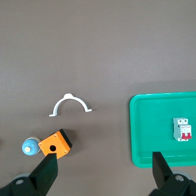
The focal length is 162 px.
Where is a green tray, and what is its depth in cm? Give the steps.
Position in the image: (137, 133)
Opposite edges: (176, 92), (180, 165)
Size in the image = sqrt((180 - 176)^2 + (165 - 92)^2) = 73 px
Actual size ≈ 26.2 cm
Depth = focal length * actual size / size in the image = 162 * 26.2 / 73 = 58.1 cm
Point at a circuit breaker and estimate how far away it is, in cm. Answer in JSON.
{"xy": [181, 129], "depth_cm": 51.9}
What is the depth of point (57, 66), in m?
0.58
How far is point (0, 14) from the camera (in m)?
0.56
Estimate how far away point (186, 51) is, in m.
0.57
